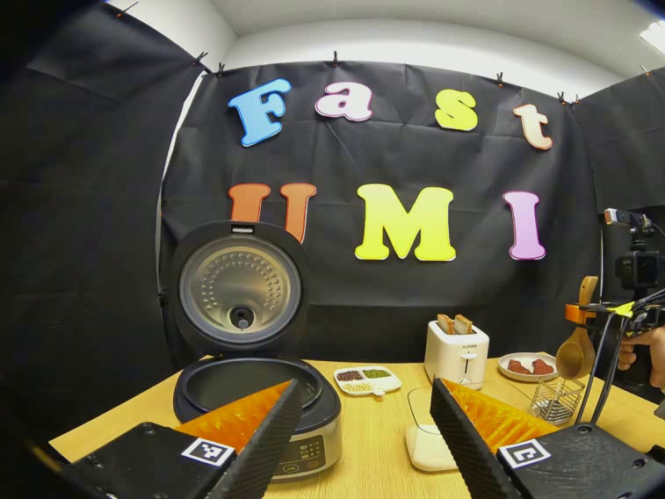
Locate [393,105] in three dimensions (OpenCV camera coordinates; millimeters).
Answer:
(214, -642, 947)

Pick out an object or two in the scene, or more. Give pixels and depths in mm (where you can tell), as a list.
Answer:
- rice cooker (316, 424): 249 mm
- plate (528, 365): 575 mm
- wire chopstick holder (557, 400)
- wooden worktop (371, 488)
- white toaster (458, 352): 510 mm

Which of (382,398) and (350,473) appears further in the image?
(382,398)

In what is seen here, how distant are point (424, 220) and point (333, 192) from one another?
32.7 cm

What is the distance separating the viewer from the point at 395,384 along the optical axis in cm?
57.5

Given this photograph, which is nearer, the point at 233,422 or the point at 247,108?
the point at 233,422

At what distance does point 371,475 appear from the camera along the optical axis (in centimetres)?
26.5

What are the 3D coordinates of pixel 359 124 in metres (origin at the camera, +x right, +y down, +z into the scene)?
(0.084, -0.529, 0.948)

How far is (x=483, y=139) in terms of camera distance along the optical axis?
894 millimetres

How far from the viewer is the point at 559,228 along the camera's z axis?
0.765m

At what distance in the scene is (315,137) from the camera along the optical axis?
0.961 metres

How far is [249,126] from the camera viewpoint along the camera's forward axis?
0.977 meters

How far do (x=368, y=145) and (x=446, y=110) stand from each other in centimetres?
37.8

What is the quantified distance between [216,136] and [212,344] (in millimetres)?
929

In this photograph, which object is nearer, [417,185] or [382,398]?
[382,398]

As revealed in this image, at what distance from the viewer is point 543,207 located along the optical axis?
0.792 metres

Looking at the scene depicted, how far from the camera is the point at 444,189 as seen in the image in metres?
0.908

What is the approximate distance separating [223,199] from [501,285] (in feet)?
3.376
